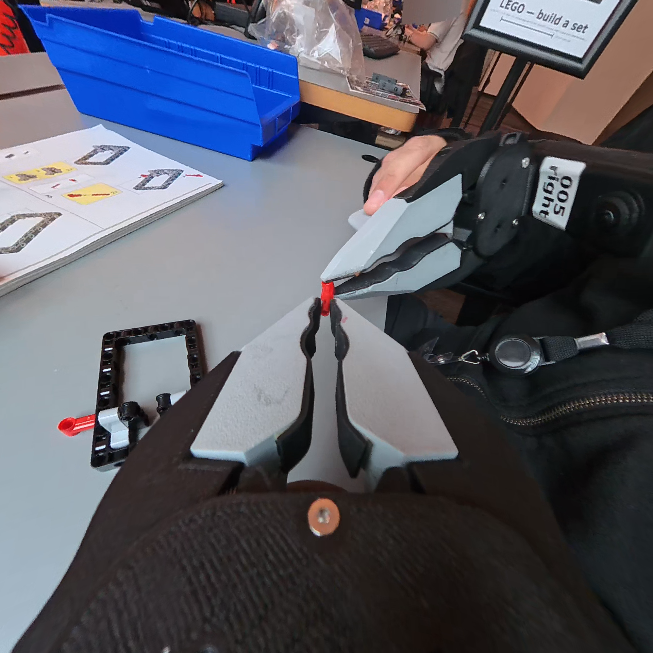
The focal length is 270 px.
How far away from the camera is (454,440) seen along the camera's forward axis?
67 mm

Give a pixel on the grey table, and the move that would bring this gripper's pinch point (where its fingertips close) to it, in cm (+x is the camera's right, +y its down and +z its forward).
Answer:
[247,247], offset (-8.0, -6.6, 12.7)

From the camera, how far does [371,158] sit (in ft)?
1.66

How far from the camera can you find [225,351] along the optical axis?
0.20 m

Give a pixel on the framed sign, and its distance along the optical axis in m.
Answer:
(544, 21), 0.501 m

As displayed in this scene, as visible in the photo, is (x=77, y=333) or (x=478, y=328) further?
(x=478, y=328)

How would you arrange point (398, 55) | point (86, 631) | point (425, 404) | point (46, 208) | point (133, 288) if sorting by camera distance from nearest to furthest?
1. point (86, 631)
2. point (425, 404)
3. point (133, 288)
4. point (46, 208)
5. point (398, 55)

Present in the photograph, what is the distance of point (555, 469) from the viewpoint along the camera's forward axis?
15.5cm

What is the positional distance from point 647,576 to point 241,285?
0.28 m

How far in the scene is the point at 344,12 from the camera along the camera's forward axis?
0.57 meters

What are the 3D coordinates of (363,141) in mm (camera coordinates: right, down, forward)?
(80, -406, 601)

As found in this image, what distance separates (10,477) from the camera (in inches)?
5.25

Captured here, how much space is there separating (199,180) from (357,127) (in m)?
0.40

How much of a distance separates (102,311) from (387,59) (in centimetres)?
128.5

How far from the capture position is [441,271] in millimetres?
194

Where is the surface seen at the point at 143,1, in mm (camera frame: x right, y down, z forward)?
(-407, -721, 608)

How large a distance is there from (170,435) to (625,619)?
195 mm

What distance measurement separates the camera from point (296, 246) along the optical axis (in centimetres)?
29.6

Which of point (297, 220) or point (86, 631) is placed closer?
point (86, 631)
